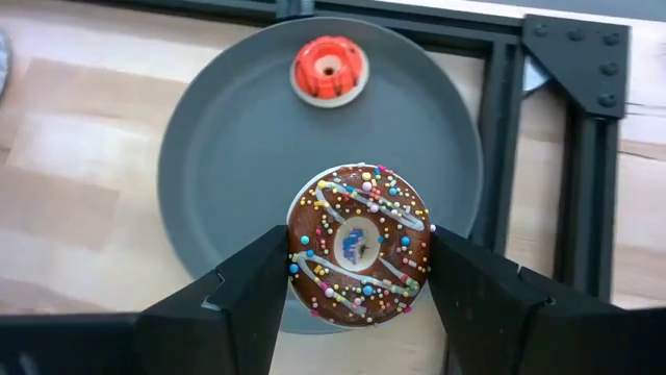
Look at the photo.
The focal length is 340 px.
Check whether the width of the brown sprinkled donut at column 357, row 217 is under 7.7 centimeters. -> Yes
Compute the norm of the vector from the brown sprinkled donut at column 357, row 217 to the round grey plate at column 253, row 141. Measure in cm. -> About 15.0 centimeters.
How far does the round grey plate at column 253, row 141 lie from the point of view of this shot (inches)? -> Maybe 9.0 inches.
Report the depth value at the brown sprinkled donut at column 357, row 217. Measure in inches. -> About 3.8 inches from the camera.
